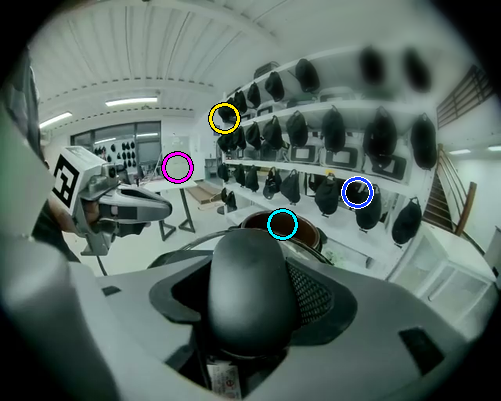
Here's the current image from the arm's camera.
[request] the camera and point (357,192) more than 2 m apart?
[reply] no
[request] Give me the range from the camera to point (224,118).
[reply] 1.34 m
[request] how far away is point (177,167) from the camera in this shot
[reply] 3.64 m
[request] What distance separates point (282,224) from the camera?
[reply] 0.42 m
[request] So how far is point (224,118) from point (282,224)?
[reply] 1.53 m
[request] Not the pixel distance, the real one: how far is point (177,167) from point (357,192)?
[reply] 4.63 m
